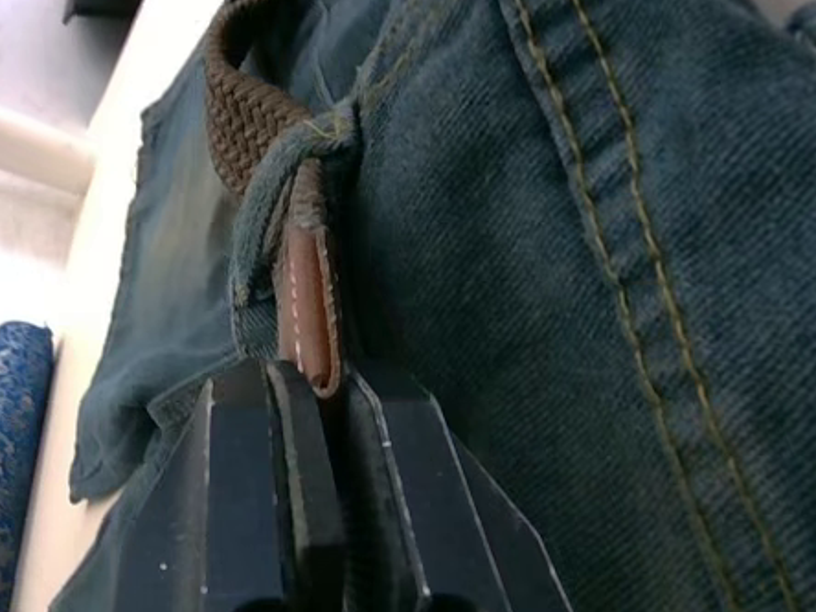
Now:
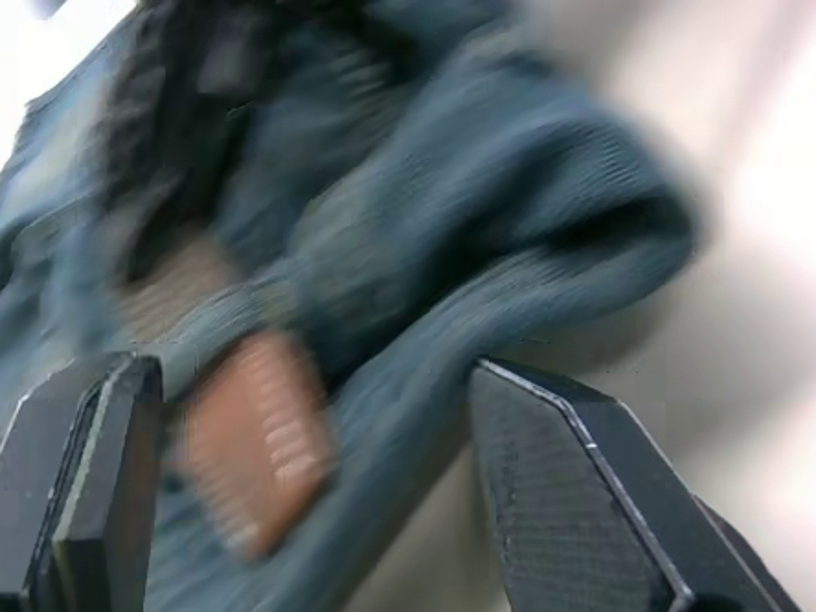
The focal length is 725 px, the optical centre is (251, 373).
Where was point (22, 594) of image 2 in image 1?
on the gripper
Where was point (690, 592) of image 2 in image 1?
on the gripper
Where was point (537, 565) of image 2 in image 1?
on the gripper
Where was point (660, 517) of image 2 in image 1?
on the gripper
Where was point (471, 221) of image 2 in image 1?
moved
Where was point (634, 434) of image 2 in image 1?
on the gripper
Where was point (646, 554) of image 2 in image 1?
on the gripper
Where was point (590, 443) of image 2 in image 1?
on the gripper
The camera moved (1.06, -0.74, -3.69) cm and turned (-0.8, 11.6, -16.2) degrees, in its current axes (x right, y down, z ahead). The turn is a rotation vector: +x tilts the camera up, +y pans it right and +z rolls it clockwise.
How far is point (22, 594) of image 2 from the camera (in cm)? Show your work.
In image 1: it moves with the camera, so can't triangulate
Estimated depth: about 5.5 cm
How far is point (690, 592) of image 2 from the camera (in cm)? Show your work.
In image 1: it moves with the camera, so can't triangulate
Estimated depth: about 5.5 cm
